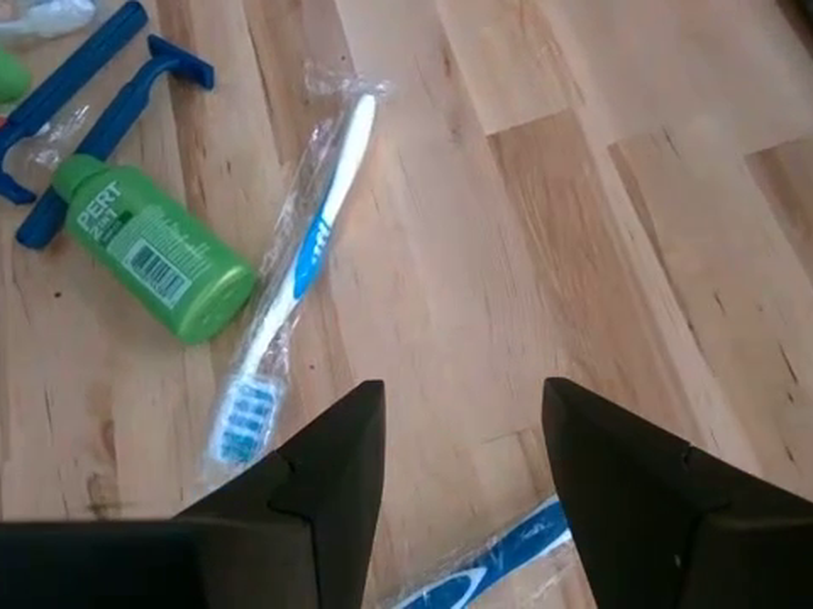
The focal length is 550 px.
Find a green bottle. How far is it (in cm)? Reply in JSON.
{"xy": [170, 261], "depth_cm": 20.5}
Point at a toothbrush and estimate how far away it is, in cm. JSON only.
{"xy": [253, 395], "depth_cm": 19.9}
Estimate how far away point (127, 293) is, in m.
0.231
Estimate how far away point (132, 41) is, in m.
0.273
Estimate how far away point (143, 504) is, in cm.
20.4
